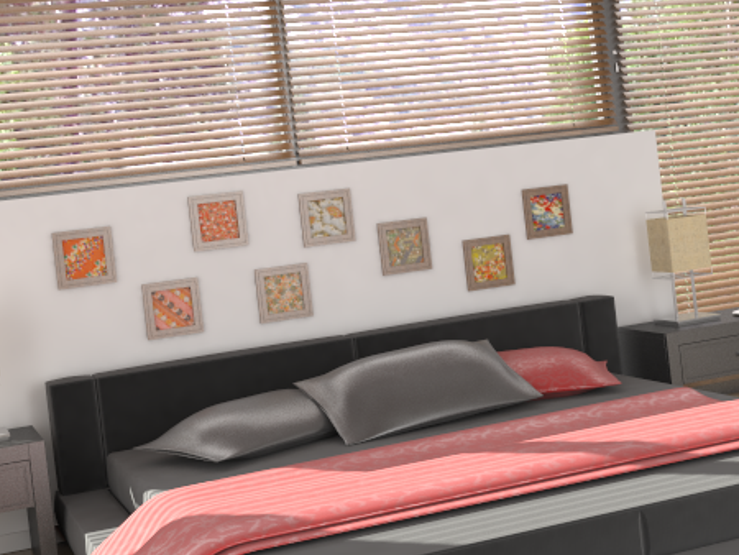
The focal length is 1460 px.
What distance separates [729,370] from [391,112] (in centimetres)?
170

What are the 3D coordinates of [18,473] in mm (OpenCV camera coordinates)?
(-1100, 615, 4762)

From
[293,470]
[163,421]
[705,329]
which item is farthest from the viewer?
[705,329]

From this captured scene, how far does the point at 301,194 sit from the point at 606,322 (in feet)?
4.25

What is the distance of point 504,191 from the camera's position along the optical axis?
5.72 metres

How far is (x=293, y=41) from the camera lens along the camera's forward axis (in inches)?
228

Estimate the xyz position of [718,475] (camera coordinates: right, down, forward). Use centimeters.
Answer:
(86, 49, 357)

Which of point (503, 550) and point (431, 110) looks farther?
point (431, 110)

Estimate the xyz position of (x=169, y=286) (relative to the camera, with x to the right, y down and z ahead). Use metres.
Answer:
(-0.71, 0.03, 5.32)

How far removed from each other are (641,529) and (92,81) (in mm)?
2997

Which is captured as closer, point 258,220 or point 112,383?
point 112,383

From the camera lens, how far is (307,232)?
5470 millimetres

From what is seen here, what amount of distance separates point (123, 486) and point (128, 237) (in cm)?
99

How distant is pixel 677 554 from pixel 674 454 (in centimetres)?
45

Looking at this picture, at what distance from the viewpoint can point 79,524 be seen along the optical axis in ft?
15.0

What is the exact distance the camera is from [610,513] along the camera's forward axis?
335 cm

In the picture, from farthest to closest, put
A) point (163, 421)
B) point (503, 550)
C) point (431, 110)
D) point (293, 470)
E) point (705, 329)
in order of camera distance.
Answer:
point (431, 110) > point (705, 329) > point (163, 421) > point (293, 470) > point (503, 550)

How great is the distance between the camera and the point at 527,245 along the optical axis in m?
5.76

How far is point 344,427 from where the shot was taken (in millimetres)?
4698

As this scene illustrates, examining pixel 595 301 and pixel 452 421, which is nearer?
pixel 452 421

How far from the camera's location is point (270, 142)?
5701 millimetres

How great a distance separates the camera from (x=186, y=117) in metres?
5.62

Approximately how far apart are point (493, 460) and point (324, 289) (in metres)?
1.78
